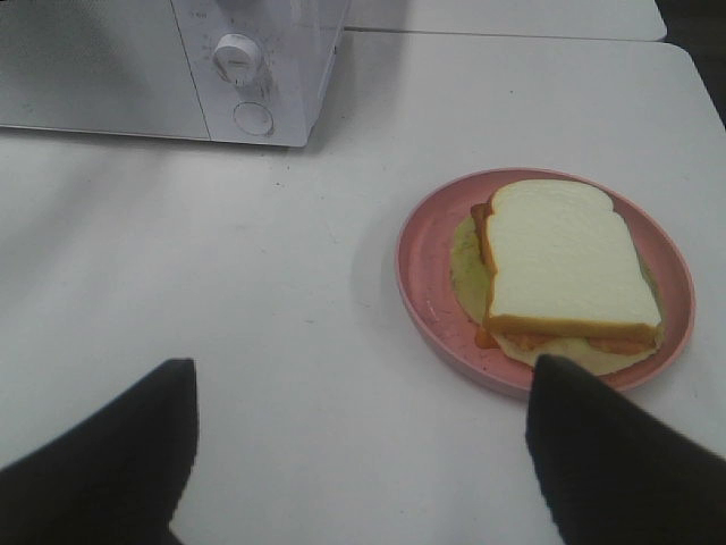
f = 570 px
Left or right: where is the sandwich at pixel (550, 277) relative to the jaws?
Right.

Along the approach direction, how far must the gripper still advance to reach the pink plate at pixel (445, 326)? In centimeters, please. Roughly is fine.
26 centimeters along the approach axis.

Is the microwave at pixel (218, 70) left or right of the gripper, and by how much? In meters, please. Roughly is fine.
Around 0.11 meters to the left.

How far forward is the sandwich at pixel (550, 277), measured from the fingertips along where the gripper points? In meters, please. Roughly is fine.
0.25 meters or so.

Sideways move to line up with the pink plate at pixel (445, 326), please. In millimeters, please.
Approximately 65 millimeters to the right.

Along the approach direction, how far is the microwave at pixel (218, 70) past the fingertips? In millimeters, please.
383 millimeters or so.

